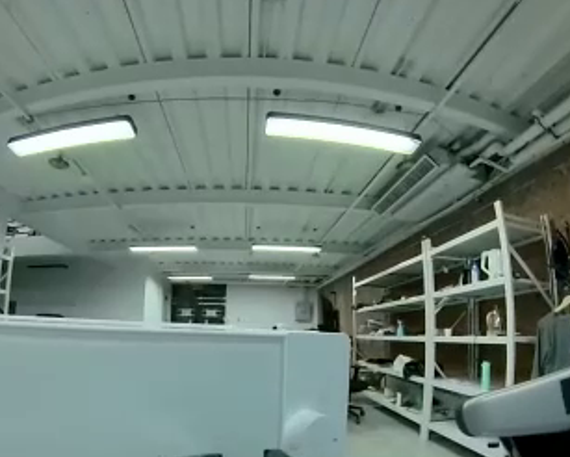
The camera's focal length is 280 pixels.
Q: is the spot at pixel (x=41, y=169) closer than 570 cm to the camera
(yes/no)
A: yes
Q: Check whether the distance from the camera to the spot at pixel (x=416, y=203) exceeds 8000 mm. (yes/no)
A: no
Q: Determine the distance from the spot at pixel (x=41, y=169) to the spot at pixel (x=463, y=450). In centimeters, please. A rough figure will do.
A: approximately 538 cm
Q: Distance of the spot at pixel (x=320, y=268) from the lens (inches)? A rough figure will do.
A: approximately 186 in
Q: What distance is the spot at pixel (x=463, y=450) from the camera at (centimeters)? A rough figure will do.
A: approximately 181 cm
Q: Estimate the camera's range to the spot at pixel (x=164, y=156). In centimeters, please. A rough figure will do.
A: approximately 303 cm
